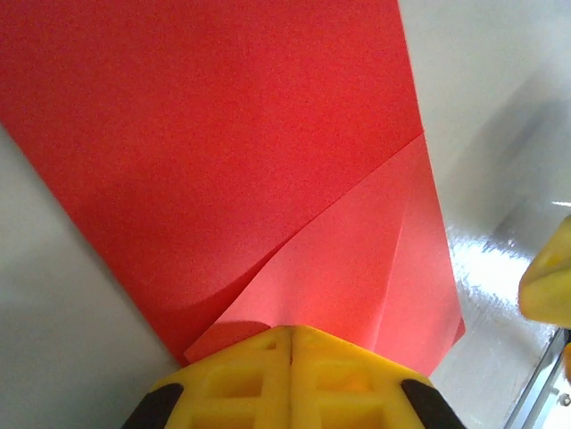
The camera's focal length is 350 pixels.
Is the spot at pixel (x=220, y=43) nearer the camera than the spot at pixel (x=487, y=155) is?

Yes

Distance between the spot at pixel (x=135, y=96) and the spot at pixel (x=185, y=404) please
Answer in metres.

0.054m

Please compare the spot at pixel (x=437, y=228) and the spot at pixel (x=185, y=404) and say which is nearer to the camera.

The spot at pixel (x=185, y=404)

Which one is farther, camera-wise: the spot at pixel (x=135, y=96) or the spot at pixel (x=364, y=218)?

The spot at pixel (x=364, y=218)

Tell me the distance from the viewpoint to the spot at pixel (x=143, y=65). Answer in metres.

0.063m

